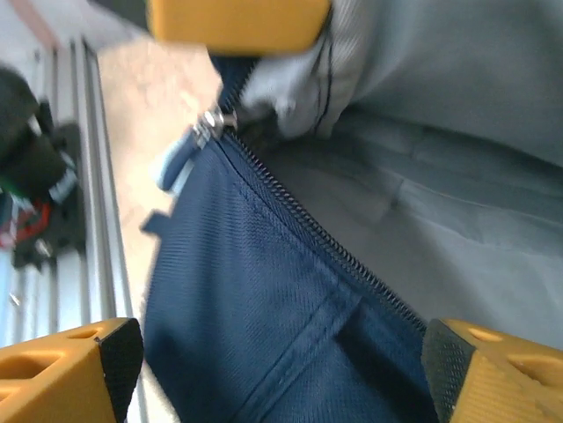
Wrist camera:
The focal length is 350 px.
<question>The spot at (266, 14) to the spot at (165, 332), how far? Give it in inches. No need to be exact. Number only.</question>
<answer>4</answer>
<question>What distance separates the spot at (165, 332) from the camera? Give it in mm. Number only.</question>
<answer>104</answer>
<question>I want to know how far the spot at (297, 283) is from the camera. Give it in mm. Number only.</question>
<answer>96</answer>
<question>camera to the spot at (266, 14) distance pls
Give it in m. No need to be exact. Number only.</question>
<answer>0.08</answer>
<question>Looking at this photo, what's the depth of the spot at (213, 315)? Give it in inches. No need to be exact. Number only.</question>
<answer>4</answer>
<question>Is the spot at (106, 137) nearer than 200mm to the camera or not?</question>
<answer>No</answer>
